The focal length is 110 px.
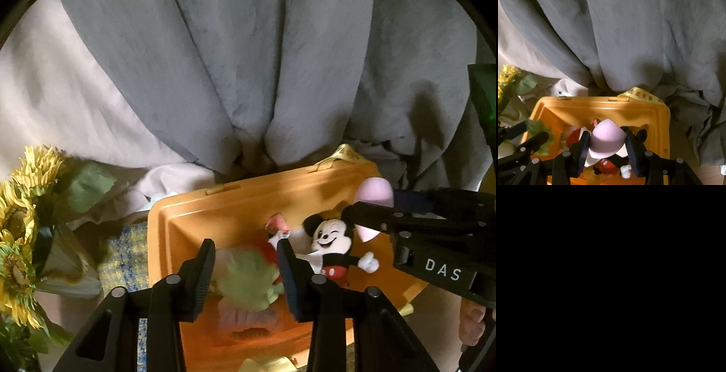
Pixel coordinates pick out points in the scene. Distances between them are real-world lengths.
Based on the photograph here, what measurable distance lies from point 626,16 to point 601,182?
0.268m

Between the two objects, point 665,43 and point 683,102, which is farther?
point 683,102

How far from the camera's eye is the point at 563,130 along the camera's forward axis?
30.2 centimetres

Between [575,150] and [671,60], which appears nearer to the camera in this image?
[575,150]

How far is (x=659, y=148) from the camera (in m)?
0.136

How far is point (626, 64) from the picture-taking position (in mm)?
187

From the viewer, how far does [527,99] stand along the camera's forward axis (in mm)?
434

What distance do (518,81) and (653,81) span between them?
41.3 centimetres

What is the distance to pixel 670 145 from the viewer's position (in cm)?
24.6

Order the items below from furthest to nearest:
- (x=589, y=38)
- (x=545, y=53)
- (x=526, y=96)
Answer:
1. (x=526, y=96)
2. (x=545, y=53)
3. (x=589, y=38)

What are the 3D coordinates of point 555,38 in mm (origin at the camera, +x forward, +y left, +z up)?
(175, 110, 112)

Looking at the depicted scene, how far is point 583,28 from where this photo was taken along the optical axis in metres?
0.167

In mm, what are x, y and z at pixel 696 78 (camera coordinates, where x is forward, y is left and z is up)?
(180, -182, 37)

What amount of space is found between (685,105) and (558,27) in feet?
1.114

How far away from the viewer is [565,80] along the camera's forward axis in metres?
0.387

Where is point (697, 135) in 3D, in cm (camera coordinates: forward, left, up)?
(22.5, -25.7, -11.7)

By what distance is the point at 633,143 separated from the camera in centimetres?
8.6

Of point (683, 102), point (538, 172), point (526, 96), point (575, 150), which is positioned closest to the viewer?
point (538, 172)

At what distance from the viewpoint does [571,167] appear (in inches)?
2.31

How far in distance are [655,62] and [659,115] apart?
95 millimetres

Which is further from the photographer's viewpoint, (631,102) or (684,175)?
(631,102)

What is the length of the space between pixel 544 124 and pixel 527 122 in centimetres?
11.5

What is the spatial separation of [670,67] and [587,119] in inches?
9.68
